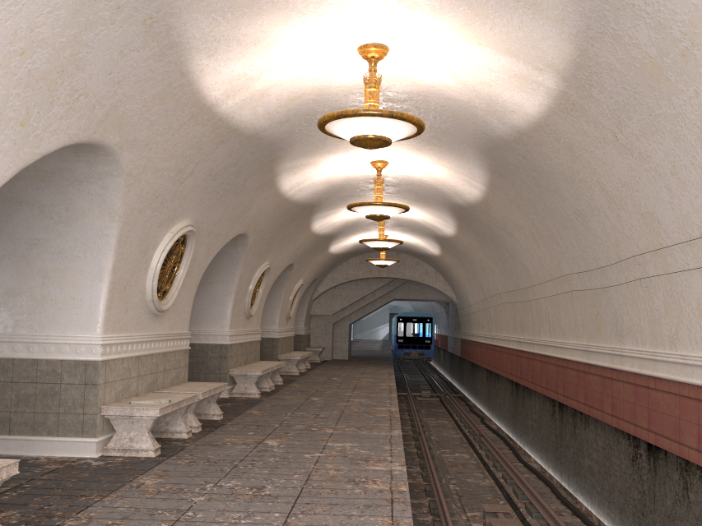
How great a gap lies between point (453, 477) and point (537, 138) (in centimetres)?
669

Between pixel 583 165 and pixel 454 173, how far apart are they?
157 inches

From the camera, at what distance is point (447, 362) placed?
33460mm

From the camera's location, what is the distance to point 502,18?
18.8 ft

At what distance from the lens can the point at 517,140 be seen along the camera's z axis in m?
8.28

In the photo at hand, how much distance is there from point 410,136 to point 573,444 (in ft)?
19.4

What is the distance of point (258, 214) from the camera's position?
39.1 feet

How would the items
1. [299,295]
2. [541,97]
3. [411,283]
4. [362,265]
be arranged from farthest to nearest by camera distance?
[411,283] > [362,265] > [299,295] > [541,97]

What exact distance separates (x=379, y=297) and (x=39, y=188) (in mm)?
21257

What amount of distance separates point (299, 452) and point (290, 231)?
753cm

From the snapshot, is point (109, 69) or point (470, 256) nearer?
point (109, 69)

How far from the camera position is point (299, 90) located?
25.6ft

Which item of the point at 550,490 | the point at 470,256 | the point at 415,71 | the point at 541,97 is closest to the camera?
the point at 541,97

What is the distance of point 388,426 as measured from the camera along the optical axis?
10.0 metres

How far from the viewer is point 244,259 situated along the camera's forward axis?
1314 centimetres

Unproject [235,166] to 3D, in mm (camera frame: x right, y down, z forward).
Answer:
(-1434, -1204, 9170)

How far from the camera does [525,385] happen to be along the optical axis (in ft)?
45.6

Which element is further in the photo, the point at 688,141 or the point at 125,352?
the point at 125,352

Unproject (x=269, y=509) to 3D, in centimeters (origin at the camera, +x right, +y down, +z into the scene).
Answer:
(-61, 186, 547)

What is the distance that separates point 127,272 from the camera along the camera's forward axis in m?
7.95

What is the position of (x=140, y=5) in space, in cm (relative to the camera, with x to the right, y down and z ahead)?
(-141, -173, 498)

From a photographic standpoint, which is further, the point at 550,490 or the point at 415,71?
the point at 550,490

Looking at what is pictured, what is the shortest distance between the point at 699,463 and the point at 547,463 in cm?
640
